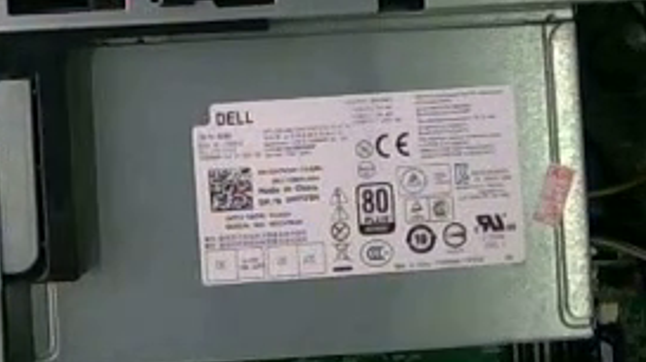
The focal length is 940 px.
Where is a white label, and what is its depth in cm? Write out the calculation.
Position in the image: (351, 183)
Endpoints: (198, 195), (519, 175)
Size in the image = √((519 − 198)² + (195 − 175)²) = 322 px
Actual size ≈ 7.6 cm
Distance from the camera = focal length × actual size ÷ size in the image = 940 × 7.6 ÷ 322 = 22.2 cm
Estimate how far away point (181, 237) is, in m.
0.22
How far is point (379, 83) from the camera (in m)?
0.22
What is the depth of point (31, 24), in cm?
21.2
